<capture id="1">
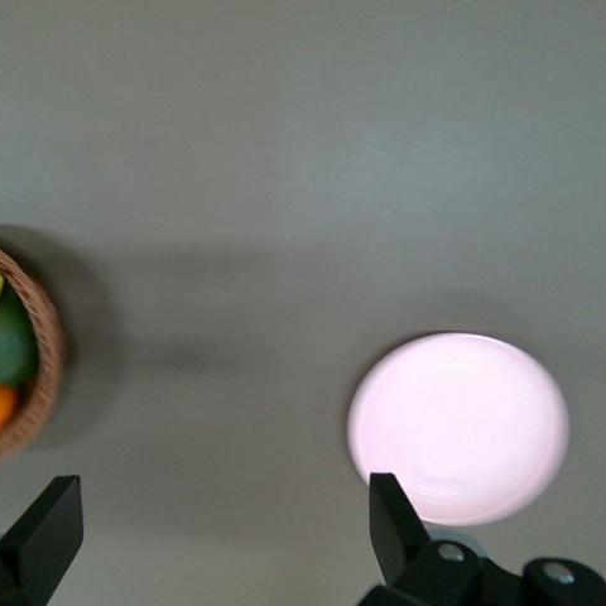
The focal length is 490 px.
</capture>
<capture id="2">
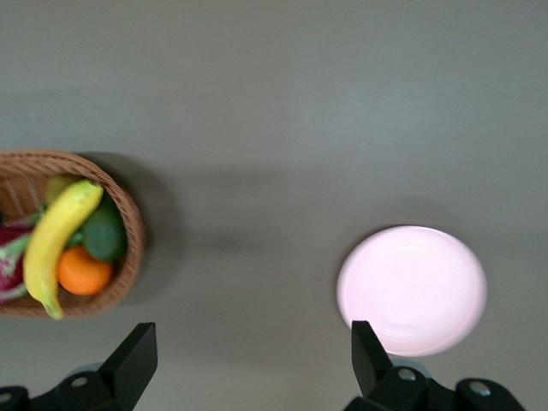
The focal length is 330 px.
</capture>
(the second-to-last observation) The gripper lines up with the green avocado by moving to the left.
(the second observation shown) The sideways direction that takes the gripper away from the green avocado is right.
